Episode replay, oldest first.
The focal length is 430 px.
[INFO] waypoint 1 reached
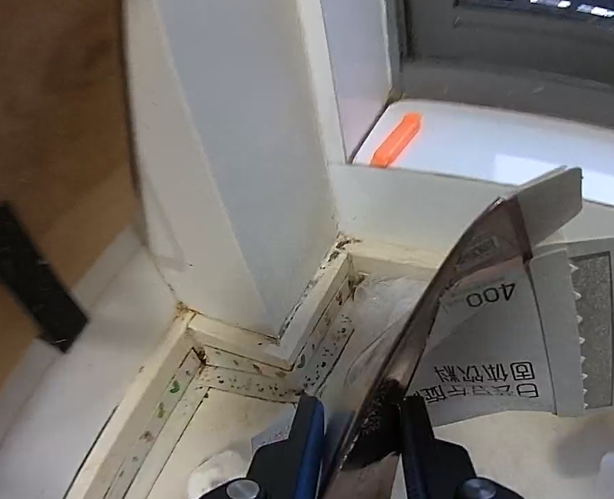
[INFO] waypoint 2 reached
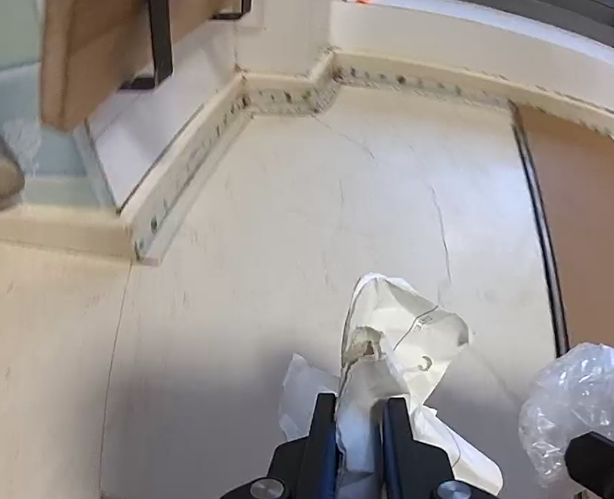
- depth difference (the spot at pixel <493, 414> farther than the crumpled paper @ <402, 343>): 3 inches
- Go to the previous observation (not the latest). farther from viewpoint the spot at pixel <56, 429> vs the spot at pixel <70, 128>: the spot at pixel <56, 429>
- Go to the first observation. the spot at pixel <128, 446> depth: 11 inches
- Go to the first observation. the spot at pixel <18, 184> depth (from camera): 6 inches
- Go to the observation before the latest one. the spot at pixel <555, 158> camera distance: 11 inches
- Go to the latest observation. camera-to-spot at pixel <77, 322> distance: 12 inches
